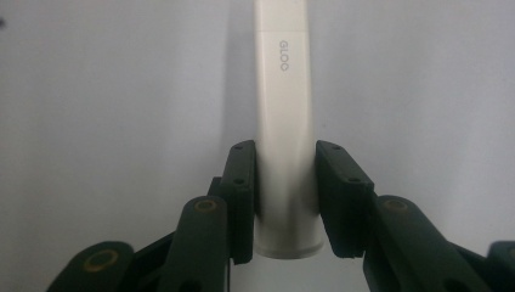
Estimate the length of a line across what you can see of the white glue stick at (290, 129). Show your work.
Physical span: about 1.8 cm
Edge pixels: (257, 129), (312, 129)
Span in pixels = 312 - 257 = 55 px
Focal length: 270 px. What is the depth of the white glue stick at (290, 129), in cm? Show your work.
Distance from the camera = focal length * physical span / span in pixels = 270 * 1.8 / 55 = 8.8 cm
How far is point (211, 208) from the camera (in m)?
0.067
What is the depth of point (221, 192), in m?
0.072
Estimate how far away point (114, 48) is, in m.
0.111
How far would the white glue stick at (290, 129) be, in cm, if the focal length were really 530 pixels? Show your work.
Distance from the camera = focal length * physical span / span in pixels = 530 * 1.8 / 55 = 17.3 cm
